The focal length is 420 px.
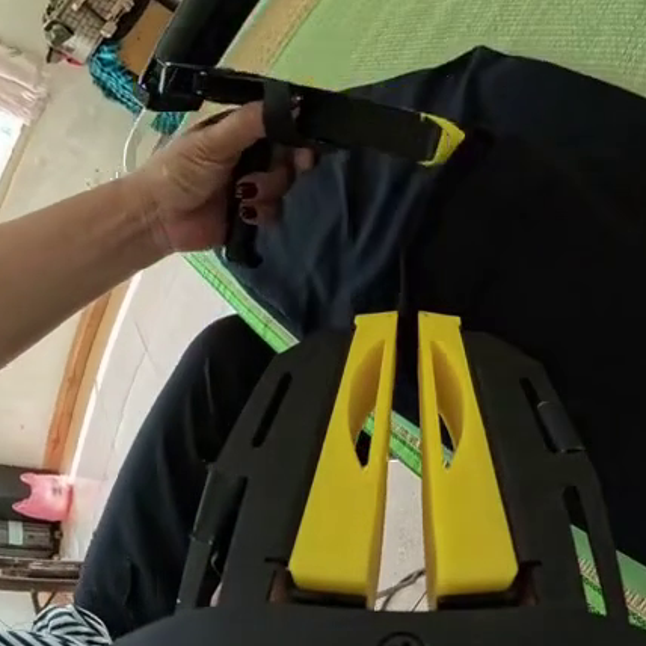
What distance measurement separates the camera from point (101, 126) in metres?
2.55

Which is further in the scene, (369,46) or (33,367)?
(33,367)

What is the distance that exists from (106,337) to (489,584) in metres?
3.15

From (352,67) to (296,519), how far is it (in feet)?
1.74

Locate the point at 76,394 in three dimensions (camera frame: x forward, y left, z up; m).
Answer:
(3.073, 1.957, -0.540)

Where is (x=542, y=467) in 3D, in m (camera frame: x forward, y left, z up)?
(0.069, -0.040, -0.027)

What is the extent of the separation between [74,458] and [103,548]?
3.19 meters

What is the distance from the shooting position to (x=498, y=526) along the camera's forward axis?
6.2cm

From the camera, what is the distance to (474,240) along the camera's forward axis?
0.27m

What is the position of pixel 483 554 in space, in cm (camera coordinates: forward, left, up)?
(5.8, -2.4, -3.7)

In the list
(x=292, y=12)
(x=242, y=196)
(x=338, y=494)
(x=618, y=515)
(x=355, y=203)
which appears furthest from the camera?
(x=292, y=12)

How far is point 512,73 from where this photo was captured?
0.936 ft

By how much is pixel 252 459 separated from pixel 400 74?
17.12 inches

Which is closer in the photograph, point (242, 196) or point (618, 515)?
point (618, 515)

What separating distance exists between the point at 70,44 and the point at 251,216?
2.32 m

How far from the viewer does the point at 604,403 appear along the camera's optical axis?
19.3 cm

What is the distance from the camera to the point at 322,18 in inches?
23.07

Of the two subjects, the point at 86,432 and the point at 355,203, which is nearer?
the point at 355,203

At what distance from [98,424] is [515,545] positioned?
9.797 ft

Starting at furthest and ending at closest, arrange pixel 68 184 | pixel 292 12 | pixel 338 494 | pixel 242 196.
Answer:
pixel 68 184 → pixel 292 12 → pixel 242 196 → pixel 338 494

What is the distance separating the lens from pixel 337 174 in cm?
38.9

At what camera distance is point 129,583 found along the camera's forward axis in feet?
1.05

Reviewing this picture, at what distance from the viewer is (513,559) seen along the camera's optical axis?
2.23 inches
